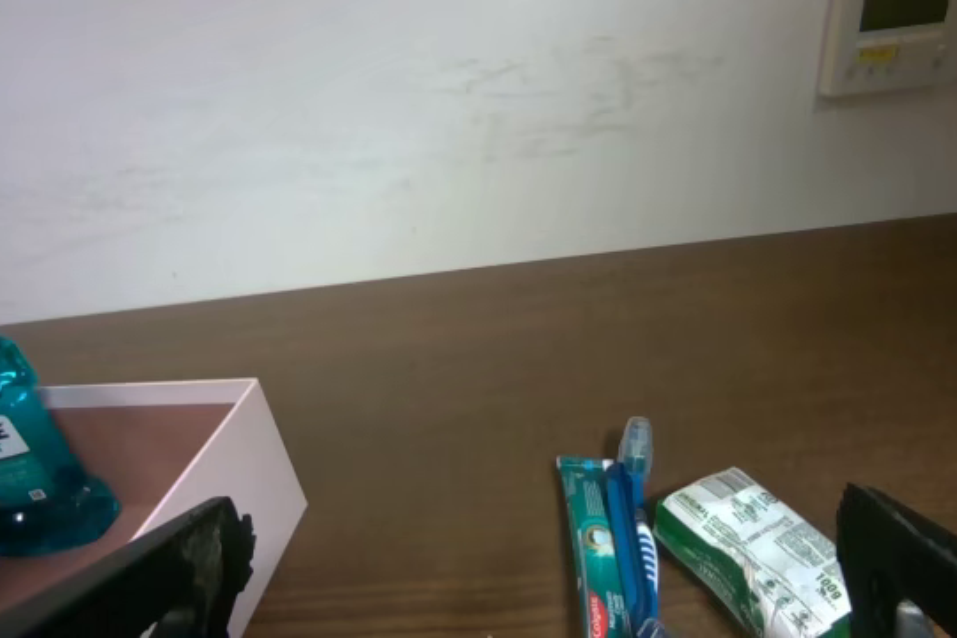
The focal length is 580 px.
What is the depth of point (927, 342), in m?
0.423
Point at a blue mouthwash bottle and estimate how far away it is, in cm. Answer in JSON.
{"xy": [36, 507], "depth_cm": 31.1}
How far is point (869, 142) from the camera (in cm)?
58.9
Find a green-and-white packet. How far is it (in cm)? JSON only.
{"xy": [761, 557], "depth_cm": 24.4}
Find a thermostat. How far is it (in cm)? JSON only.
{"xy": [895, 50], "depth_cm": 53.8}
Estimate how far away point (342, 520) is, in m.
0.330
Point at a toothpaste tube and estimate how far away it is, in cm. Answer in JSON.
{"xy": [583, 470], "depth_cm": 32.8}
